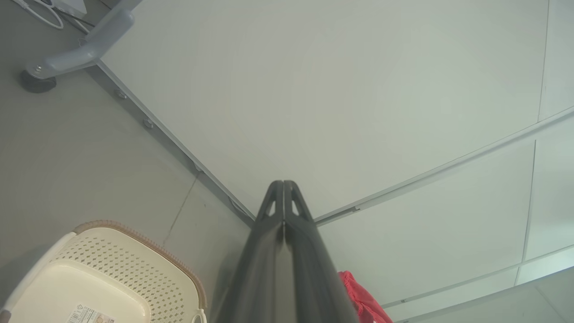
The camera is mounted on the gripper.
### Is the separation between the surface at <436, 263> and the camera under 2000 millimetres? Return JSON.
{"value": true}

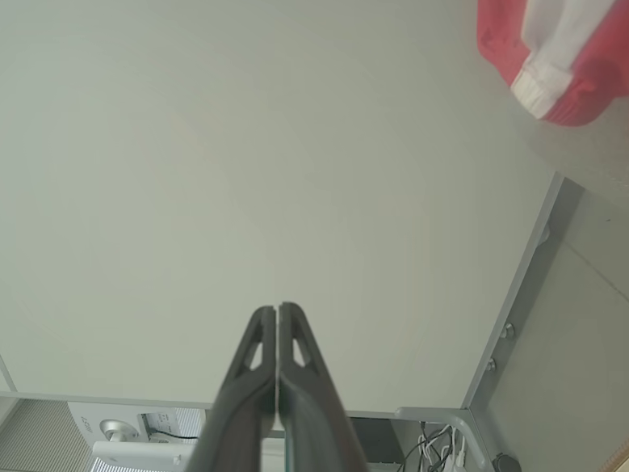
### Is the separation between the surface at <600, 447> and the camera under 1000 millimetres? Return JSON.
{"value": true}

